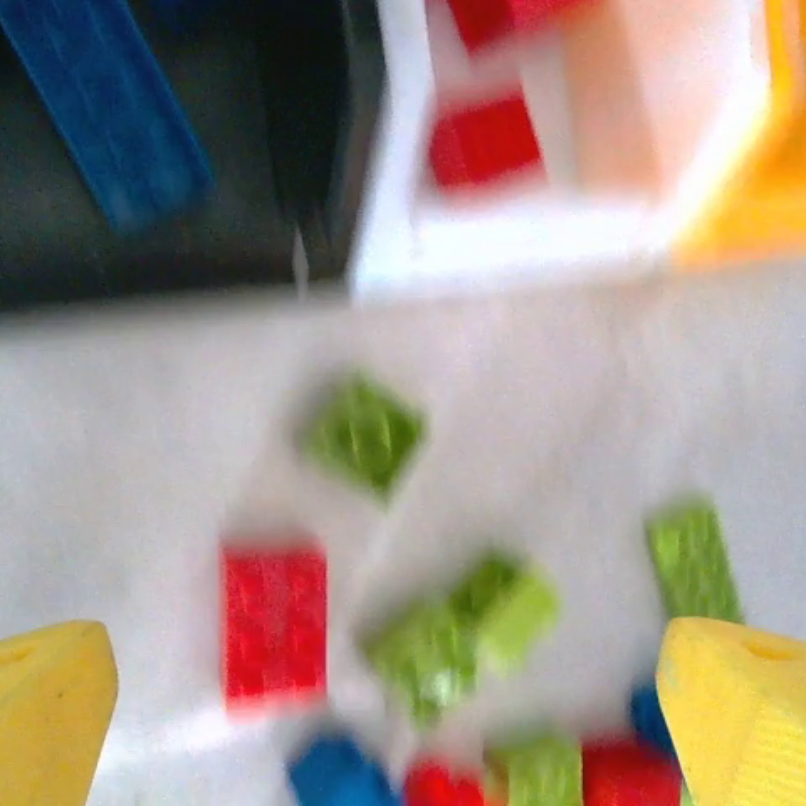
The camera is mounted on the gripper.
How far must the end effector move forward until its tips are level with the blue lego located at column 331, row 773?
About 7cm.

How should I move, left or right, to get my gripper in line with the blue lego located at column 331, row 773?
My answer: left.

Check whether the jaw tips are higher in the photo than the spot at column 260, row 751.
Yes.

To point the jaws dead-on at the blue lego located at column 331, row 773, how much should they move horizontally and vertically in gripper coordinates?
It's 2cm left and 13cm down.

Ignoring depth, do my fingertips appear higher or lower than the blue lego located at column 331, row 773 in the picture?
The fingertips are higher in the picture.

